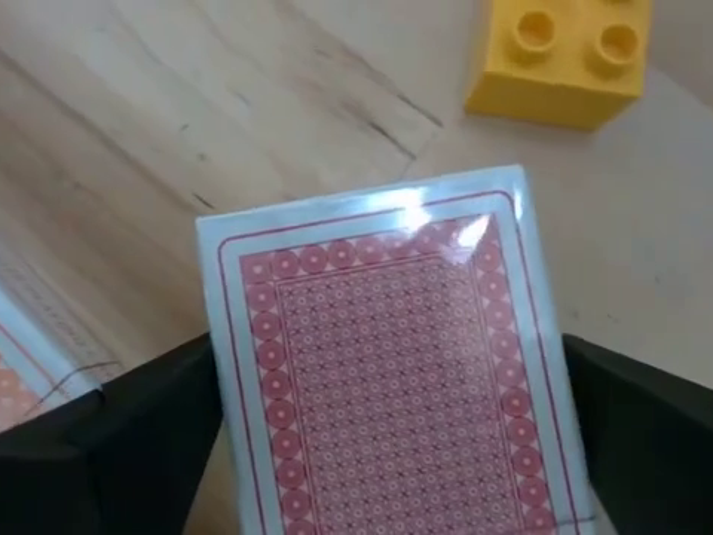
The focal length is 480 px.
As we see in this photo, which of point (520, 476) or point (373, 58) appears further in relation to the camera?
point (373, 58)

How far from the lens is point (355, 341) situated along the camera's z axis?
7.9cm

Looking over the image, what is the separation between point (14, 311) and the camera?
9.5 centimetres

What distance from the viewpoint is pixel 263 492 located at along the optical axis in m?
0.077

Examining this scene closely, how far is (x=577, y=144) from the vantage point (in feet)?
0.332

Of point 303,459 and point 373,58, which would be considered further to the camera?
point 373,58

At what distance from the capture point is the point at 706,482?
2.61 inches

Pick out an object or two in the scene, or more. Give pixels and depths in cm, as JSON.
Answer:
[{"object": "pink-backed card", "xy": [383, 349], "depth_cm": 7.9}, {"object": "yellow brick", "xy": [559, 57], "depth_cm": 8.7}, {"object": "wooden table", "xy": [167, 121], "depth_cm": 9.8}]

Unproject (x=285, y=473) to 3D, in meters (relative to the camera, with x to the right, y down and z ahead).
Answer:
(-0.011, 0.033, 0.077)

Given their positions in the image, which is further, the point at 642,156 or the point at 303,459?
the point at 642,156

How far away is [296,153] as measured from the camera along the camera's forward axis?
0.324 ft

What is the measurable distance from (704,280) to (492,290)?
0.054 m

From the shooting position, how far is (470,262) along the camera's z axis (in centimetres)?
8.0

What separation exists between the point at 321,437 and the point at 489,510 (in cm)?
3.0

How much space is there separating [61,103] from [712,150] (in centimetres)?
13.6

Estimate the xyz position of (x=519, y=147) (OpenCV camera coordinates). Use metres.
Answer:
(0.034, -0.025, 0.101)

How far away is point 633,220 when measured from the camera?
101 mm

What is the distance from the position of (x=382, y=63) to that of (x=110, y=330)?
3.07 inches
